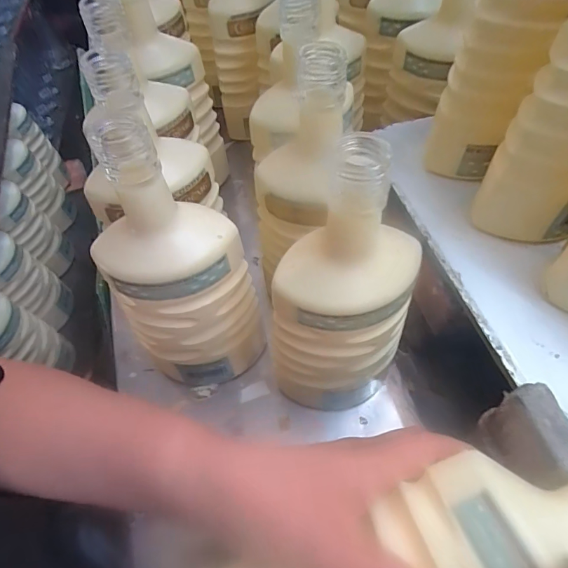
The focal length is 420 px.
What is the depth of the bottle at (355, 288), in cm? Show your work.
Endpoints: (382, 139), (309, 406)
True span ≈ 18.4 cm
Span in pixels = √((382 − 309)² + (406 − 139)²) = 277 px
Depth = focal length × true span / span in pixels = 420 × 18.4 / 277 = 27.9 cm
